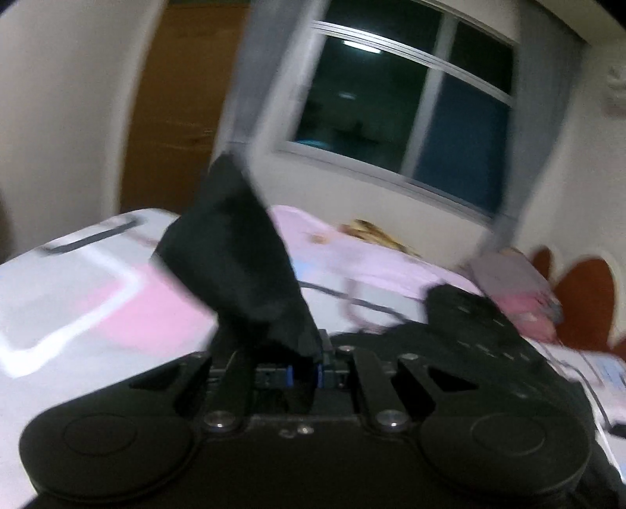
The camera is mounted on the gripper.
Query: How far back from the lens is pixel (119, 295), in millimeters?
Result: about 320 millimeters
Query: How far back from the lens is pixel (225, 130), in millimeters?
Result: about 1581 millimeters
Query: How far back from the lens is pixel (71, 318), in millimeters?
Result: about 248 millimeters
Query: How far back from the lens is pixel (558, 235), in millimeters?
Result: about 1482 millimeters
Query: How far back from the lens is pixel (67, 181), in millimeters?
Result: about 1371 millimeters
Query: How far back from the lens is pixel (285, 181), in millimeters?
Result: about 1764 millimeters
